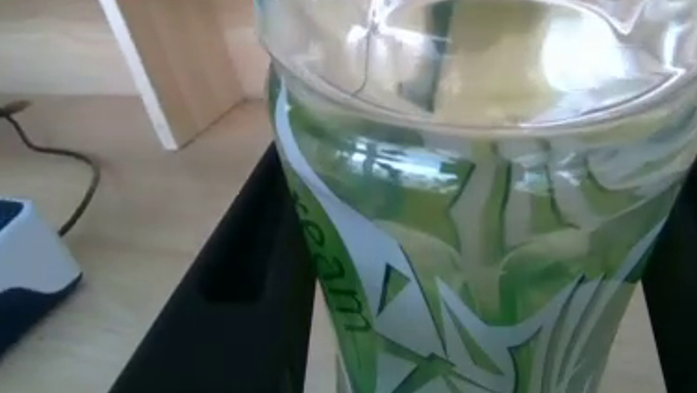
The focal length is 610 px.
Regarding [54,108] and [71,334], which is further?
[54,108]

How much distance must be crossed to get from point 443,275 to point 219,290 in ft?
0.10

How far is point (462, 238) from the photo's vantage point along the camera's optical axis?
81mm

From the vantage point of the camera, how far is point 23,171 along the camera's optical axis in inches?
23.93

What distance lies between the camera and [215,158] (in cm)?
53.5

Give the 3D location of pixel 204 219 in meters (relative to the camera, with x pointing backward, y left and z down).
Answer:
(-0.458, 0.102, 0.016)

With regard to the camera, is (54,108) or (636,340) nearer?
(636,340)

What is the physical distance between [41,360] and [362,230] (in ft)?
1.16

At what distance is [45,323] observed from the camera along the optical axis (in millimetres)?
410

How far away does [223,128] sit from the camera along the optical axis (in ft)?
1.91

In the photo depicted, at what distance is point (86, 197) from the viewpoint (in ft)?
1.68

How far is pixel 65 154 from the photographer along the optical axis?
0.61 metres

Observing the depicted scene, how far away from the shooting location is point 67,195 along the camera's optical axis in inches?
21.18

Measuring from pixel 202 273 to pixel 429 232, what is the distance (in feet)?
0.11

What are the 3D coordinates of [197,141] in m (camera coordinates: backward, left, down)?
(-0.571, 0.135, -0.050)

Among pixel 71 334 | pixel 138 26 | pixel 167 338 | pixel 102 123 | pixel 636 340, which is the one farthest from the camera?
pixel 102 123

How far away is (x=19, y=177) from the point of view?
59.6cm

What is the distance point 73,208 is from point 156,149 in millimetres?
92

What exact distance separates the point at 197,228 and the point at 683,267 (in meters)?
0.39

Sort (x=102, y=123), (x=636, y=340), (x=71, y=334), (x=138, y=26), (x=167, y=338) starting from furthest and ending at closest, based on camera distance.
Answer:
(x=102, y=123) → (x=138, y=26) → (x=71, y=334) → (x=636, y=340) → (x=167, y=338)

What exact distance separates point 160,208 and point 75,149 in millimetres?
190

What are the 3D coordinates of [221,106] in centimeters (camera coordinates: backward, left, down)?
(-60.8, 12.2, -8.8)

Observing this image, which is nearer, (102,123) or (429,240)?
(429,240)
